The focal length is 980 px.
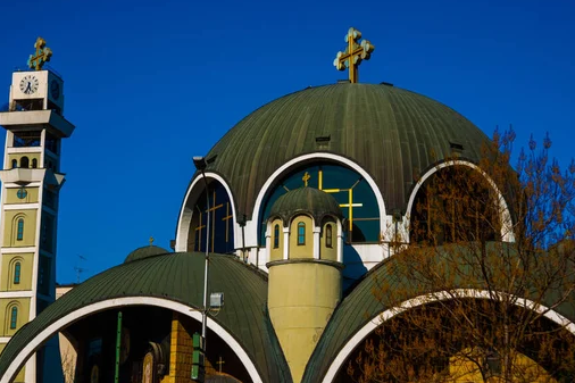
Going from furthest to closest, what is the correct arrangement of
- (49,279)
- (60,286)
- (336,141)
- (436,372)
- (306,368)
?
1. (60,286)
2. (49,279)
3. (336,141)
4. (306,368)
5. (436,372)

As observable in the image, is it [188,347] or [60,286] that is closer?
[188,347]

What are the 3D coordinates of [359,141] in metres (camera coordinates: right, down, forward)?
(2.24, -1.55, 30.33)

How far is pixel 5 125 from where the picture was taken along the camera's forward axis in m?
43.7

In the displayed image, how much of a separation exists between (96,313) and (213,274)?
3.37 meters

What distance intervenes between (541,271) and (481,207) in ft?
10.6

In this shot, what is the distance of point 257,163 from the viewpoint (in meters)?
31.0

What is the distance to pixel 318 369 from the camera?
24557mm

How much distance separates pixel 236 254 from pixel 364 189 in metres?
4.44

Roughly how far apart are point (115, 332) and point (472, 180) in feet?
41.6

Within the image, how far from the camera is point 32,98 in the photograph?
1752 inches

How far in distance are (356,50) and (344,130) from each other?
6.31 meters

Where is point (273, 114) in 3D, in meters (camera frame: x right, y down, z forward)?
(-0.48, -2.62, 33.22)

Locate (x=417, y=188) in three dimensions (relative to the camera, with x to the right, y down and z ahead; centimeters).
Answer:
(388, -10, 2918)

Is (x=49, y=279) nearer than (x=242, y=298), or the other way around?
(x=242, y=298)

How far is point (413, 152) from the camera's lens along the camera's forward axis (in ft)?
99.0

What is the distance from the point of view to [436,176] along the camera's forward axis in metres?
27.6

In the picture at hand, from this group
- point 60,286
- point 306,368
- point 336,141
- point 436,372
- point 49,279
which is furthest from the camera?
point 60,286

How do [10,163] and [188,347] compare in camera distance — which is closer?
[188,347]

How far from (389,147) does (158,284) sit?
8469 mm

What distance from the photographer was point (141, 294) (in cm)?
2634

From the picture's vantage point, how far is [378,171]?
2956cm

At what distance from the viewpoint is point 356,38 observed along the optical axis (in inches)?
1428
